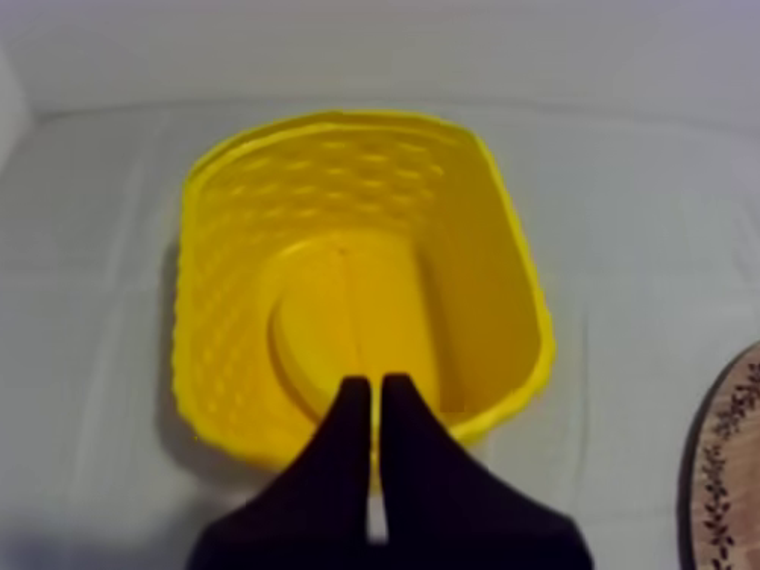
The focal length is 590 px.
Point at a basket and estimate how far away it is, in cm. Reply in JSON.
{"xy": [358, 273], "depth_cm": 44.6}
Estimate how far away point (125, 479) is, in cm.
35.9
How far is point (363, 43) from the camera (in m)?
0.531
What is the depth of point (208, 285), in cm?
34.6
